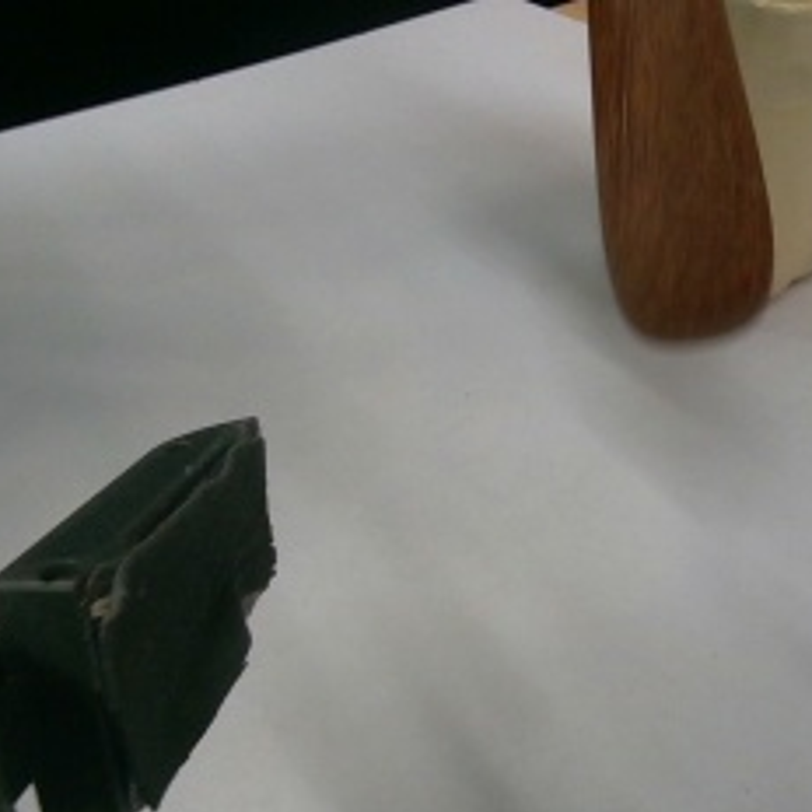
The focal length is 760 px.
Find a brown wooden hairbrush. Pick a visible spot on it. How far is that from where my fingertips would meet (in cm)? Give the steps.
Where the fingertips would meet: at (566, 463), depth ≈ 11.2 cm
Brown wooden hairbrush: at (684, 204), depth ≈ 24.8 cm
Forward = object depth - fingertip depth = 24.8 - 11.2 = 13.6 cm
Right of the fingertips ≈ 4.9 cm
Down from the fingertips ≈ -7.6 cm
Straight-line distance = √(forward² + right² + down²) = √(13.6² + 4.9² + (-7.6)²) = 16.3 cm
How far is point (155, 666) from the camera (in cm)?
6.7
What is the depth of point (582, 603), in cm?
20.3
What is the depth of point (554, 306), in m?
0.30
